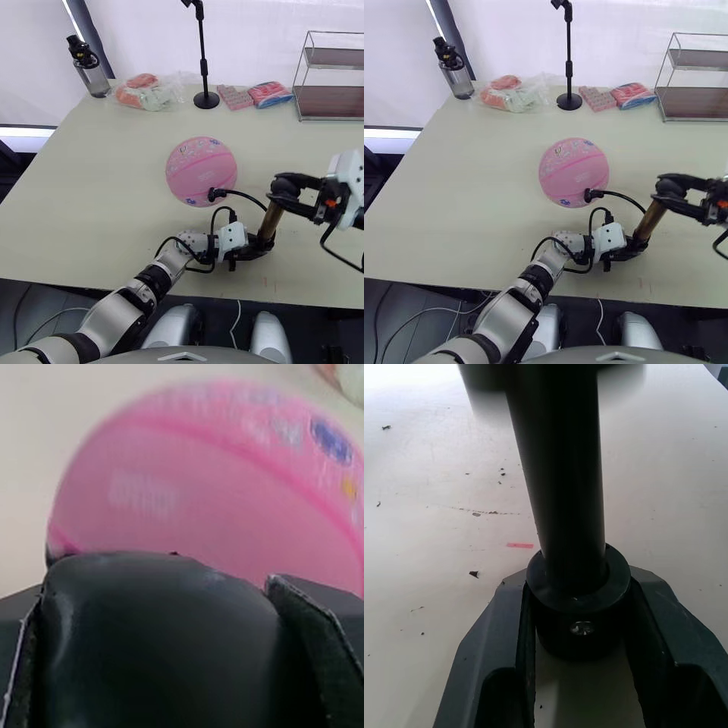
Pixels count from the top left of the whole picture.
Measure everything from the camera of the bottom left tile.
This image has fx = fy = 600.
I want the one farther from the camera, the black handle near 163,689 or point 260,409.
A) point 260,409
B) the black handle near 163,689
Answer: A
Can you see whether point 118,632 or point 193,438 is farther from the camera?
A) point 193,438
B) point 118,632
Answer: A
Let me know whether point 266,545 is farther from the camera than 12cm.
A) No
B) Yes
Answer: B
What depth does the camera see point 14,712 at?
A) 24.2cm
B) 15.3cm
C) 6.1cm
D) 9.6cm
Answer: C
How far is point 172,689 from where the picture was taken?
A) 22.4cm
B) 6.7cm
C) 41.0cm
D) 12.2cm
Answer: B
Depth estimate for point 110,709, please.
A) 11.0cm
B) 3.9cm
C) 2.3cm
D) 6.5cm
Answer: D
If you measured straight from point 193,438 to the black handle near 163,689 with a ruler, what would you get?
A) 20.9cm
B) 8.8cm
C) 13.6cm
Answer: A
